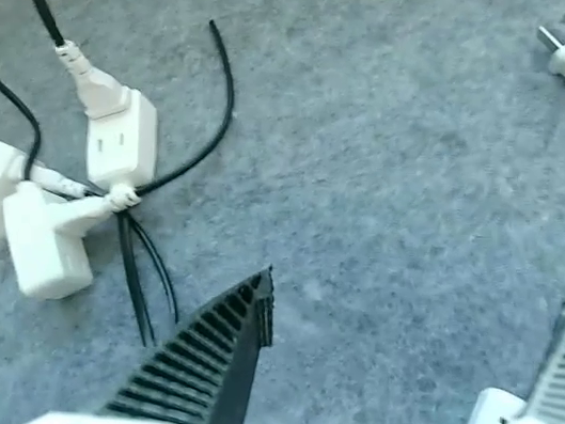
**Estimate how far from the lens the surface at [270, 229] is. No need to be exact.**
21 cm.

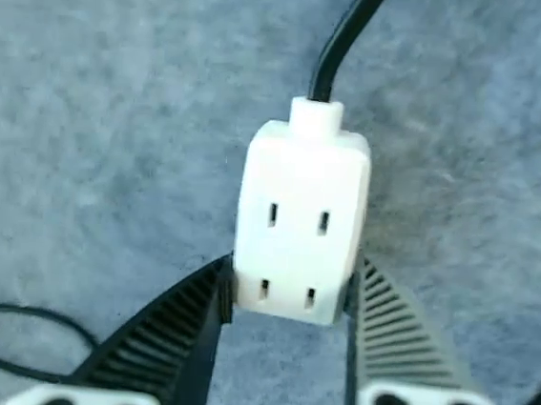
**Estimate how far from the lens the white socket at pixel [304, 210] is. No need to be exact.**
11 cm.

